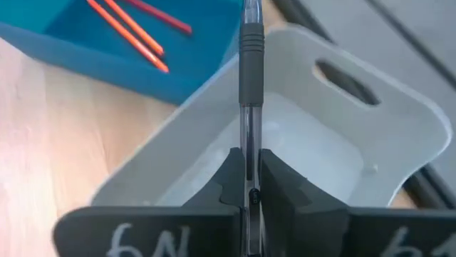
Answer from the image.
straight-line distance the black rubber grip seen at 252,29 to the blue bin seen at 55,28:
12 inches.
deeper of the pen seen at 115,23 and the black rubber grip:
The pen.
